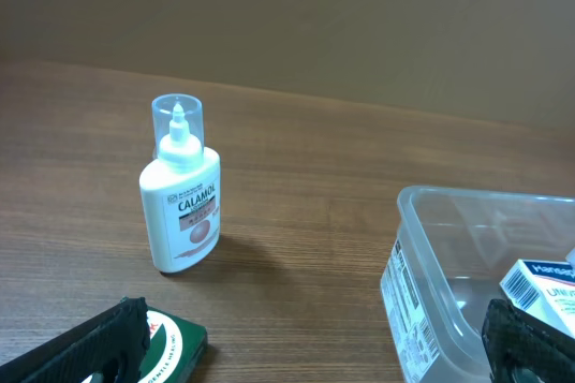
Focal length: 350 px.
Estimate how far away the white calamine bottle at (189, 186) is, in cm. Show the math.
Actual size ~ 5.5 cm
Opposite edges: (141, 186), (219, 186)
Size in the image = 219 - 141 = 78 px
Depth = focal length * actual size / size in the image = 350 * 5.5 / 78 = 24.7 cm
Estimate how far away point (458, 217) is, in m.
0.276
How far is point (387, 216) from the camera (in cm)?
38.1
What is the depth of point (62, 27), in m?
0.511
